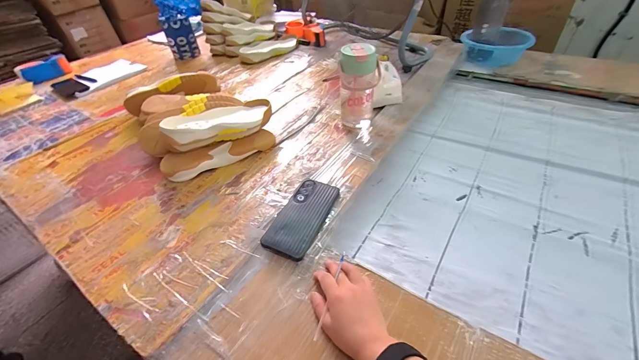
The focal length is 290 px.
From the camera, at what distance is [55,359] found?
1.054 m

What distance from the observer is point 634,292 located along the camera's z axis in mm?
448

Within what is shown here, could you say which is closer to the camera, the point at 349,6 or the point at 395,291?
the point at 395,291

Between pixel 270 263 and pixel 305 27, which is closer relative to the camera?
pixel 270 263

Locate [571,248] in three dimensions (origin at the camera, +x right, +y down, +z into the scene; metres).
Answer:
(0.437, 0.119, 0.509)

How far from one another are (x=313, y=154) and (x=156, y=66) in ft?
2.920

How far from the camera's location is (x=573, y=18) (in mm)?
1879

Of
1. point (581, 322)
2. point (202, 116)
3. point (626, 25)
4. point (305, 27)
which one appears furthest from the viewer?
point (626, 25)

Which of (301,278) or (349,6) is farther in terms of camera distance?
(349,6)

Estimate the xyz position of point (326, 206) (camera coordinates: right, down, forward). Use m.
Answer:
(0.013, 0.048, 0.533)

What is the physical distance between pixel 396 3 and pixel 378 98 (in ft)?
4.709

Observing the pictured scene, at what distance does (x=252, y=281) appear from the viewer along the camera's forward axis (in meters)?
0.454

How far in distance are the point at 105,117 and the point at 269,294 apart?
0.790 meters

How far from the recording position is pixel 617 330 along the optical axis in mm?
411

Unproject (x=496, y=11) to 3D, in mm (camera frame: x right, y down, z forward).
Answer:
(574, -547, 952)

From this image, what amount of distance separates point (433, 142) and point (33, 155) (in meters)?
1.024

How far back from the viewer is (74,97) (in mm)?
1000

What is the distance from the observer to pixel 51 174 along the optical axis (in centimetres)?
68.5

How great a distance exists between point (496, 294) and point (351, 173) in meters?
0.320

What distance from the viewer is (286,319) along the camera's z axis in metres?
0.411

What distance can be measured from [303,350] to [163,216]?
362 mm

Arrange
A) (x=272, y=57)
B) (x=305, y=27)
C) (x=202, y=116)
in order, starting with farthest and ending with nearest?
(x=305, y=27) > (x=272, y=57) > (x=202, y=116)

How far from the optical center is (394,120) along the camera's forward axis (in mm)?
743
